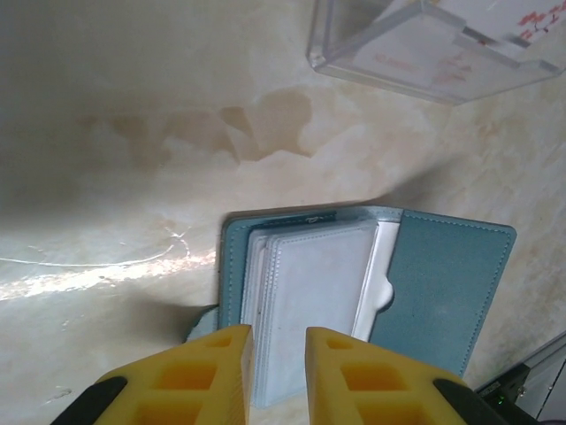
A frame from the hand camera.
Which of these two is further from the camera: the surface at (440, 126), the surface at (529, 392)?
The surface at (529, 392)
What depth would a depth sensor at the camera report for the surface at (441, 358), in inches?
7.9in
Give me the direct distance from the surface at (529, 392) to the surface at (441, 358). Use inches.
18.2in
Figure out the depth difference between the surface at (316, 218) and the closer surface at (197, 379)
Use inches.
3.5in
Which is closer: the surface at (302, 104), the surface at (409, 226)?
The surface at (302, 104)
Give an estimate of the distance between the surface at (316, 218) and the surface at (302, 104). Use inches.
2.0in
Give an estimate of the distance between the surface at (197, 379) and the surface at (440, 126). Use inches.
7.2in
